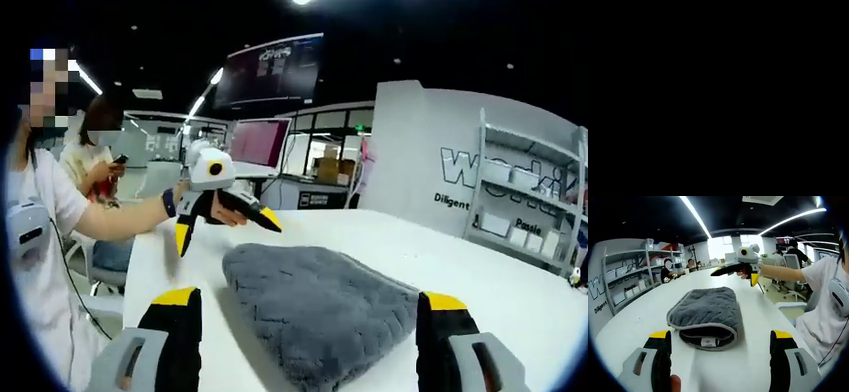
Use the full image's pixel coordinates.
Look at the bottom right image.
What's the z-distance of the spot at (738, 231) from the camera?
4.58m
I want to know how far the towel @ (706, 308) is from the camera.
0.16m
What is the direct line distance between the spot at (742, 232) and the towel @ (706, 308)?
6.34m
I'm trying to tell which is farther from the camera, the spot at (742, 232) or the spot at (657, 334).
the spot at (742, 232)
